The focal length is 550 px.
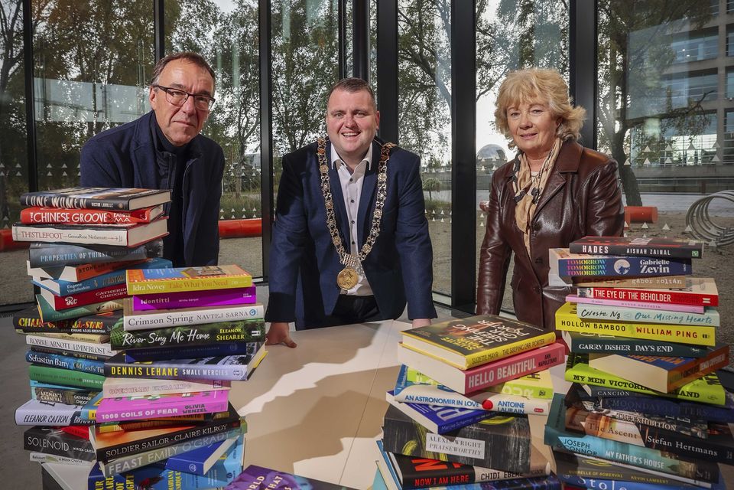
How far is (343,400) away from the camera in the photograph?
56.7 inches

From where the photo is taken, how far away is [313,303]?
226 centimetres

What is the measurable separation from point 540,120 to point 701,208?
1.55 m

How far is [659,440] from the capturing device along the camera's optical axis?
0.98m

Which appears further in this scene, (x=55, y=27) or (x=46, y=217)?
(x=55, y=27)

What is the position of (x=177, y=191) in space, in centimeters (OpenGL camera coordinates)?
(-74, 21, -215)

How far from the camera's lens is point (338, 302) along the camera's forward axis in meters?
2.32

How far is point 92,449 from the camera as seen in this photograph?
110 cm

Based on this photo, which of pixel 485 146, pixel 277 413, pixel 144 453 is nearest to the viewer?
pixel 144 453

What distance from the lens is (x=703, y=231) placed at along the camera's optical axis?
299 cm

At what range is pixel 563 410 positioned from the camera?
1.08 meters

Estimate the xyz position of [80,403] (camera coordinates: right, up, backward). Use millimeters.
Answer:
(-598, -331, -1148)

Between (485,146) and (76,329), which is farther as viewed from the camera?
(485,146)

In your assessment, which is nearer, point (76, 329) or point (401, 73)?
point (76, 329)

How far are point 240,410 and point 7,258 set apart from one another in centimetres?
504

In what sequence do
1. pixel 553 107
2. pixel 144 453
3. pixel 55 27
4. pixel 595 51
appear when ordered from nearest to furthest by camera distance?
pixel 144 453 → pixel 553 107 → pixel 595 51 → pixel 55 27

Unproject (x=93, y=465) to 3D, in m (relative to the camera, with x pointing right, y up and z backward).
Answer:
(-0.53, -0.43, -1.07)

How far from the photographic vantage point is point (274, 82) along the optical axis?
5793 millimetres

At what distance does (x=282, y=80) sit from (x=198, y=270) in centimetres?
499

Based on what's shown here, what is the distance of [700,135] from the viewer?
9.70 ft

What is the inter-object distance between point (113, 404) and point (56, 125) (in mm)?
5233

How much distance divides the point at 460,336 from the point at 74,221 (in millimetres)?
860

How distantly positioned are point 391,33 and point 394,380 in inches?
176
